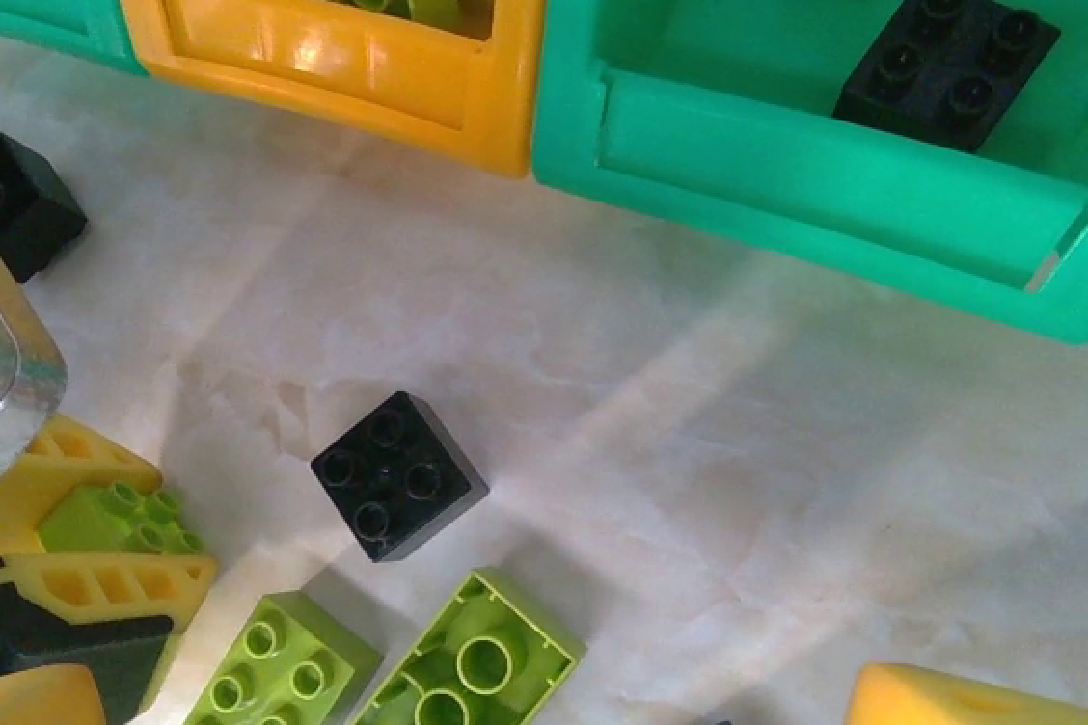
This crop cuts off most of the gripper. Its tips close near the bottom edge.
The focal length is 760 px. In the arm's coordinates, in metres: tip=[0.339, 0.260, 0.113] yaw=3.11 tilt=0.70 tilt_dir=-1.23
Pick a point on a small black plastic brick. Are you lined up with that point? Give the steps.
Small black plastic brick: pixel (396, 475)
Going straight down, the gripper lands at: (586, 634)
Error right in the picture ≈ -0.044 m
Error up in the picture ≈ 0.039 m
Picture right, in the arm's axes = (cos(yaw), sin(yaw)) = (cos(3.11), sin(3.11)) = (-1.000, 0.032)
Picture up, in the arm's axes = (-sin(yaw), cos(yaw)) = (-0.032, -1.000)
Move = error right * picture right + error up * picture up = -0.044 * (-1.000, 0.032) + 0.039 * (-0.032, -1.000) = (0.043, -0.040) m
Goal = tip + move = (0.339, 0.260) + (0.043, -0.040) = (0.382, 0.220) m
Length of the move = sqrt(0.043^2 + (-0.040)^2) = 0.059 m
Lined up (within 0.02 m)? 0.059 >= 0.02, so no
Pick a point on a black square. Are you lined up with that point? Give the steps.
Black square: pixel (4, 201)
Going straight down, the gripper lands at: (586, 634)
Error right in the picture ≈ -0.172 m
Error up in the picture ≈ 0.128 m
Picture right, in the arm's axes = (cos(yaw), sin(yaw)) = (cos(3.11), sin(3.11)) = (-1.000, 0.032)
Picture up, in the arm's axes = (-sin(yaw), cos(yaw)) = (-0.032, -1.000)
Move = error right * picture right + error up * picture up = -0.172 * (-1.000, 0.032) + 0.128 * (-0.032, -1.000) = (0.168, -0.134) m
Goal = tip + move = (0.339, 0.260) + (0.168, -0.134) = (0.507, 0.126) m
Length of the move = sqrt(0.168^2 + (-0.134)^2) = 0.215 m
Lined up (within 0.02 m)? 0.215 >= 0.02, so no
